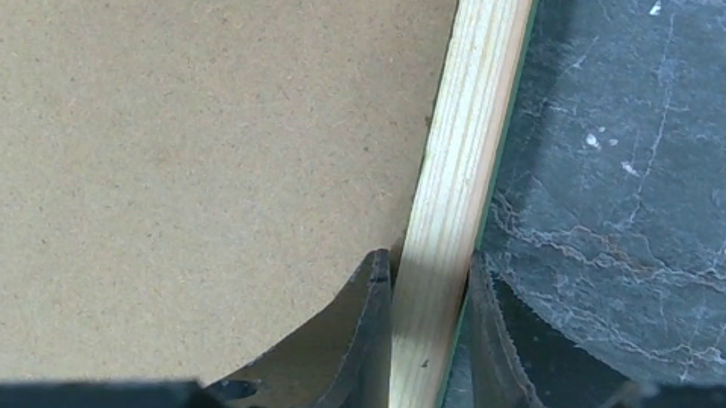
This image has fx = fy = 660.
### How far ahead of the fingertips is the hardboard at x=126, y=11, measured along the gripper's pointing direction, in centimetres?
5.5 cm or so.

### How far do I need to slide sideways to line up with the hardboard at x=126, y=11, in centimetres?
Close to 7.6 cm left.

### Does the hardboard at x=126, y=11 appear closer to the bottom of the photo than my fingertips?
No.

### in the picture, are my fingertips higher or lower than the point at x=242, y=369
The fingertips are higher in the picture.

